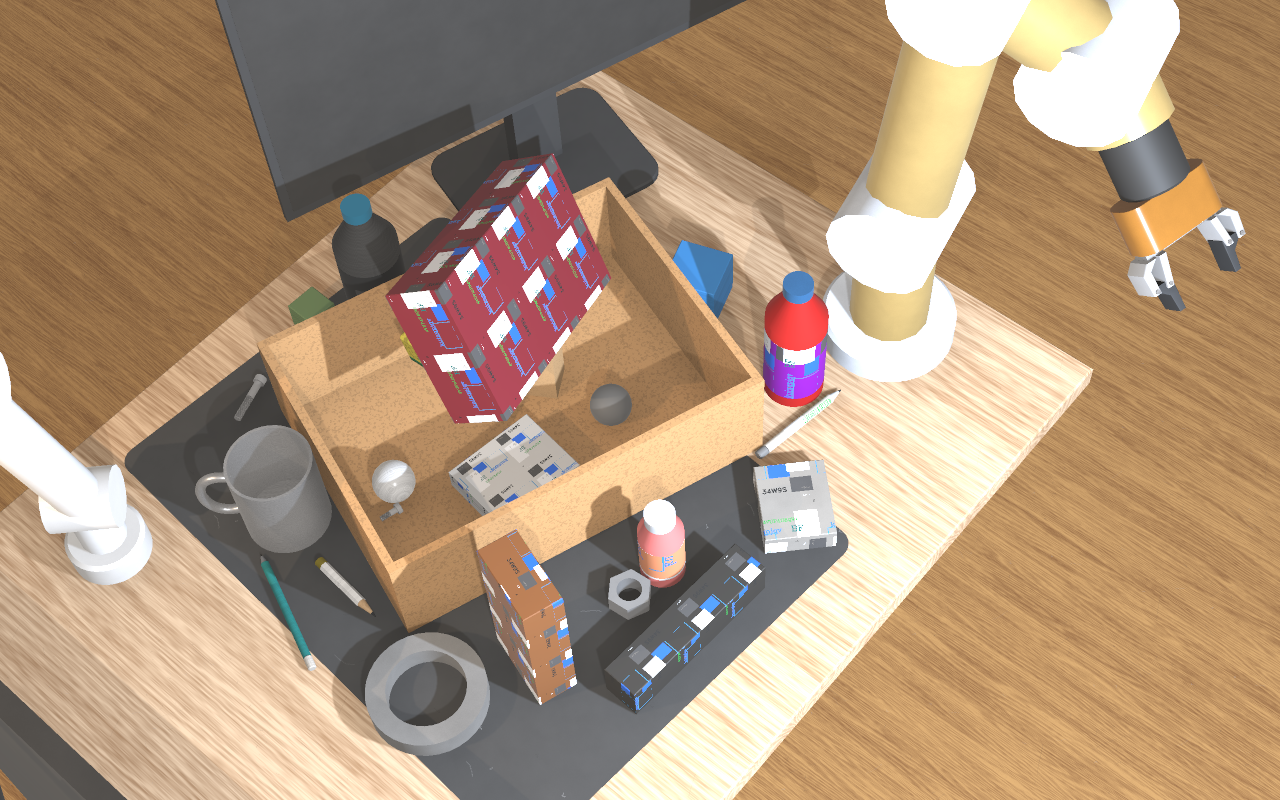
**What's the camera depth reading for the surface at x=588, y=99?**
2.08 metres.

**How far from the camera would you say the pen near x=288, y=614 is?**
1.73 metres.

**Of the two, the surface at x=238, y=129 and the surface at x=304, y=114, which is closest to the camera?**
The surface at x=304, y=114.

